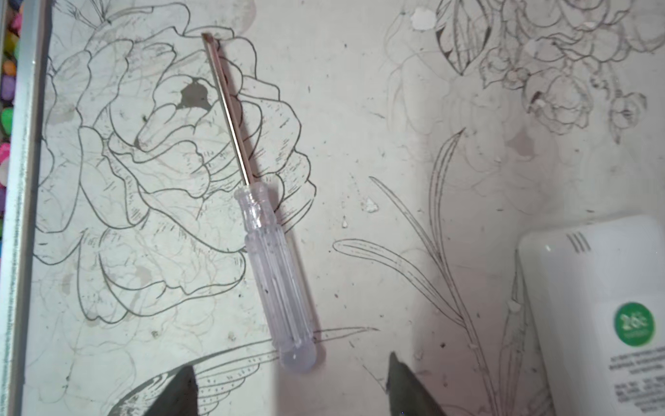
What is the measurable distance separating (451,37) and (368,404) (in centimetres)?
16.2

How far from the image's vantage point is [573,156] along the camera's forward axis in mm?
166

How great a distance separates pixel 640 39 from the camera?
0.173m

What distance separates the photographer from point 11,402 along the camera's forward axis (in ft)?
0.425

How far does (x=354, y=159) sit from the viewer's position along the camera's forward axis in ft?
0.505

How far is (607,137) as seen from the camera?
16.8 centimetres

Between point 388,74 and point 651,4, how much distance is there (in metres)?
0.130

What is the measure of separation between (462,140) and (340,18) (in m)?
0.080

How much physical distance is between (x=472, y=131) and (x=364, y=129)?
50 mm

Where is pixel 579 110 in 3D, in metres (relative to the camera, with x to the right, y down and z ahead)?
(0.114, -0.043, 0.168)

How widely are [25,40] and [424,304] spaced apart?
22.1cm

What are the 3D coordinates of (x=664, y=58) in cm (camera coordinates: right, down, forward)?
(15.5, -6.6, 17.4)

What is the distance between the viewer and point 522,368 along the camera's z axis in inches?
6.18

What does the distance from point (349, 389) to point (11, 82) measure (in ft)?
0.683

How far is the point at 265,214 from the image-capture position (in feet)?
0.468

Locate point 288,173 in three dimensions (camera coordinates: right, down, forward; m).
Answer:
(-0.021, -0.015, 0.150)

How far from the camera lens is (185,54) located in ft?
0.485

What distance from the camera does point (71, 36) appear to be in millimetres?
142
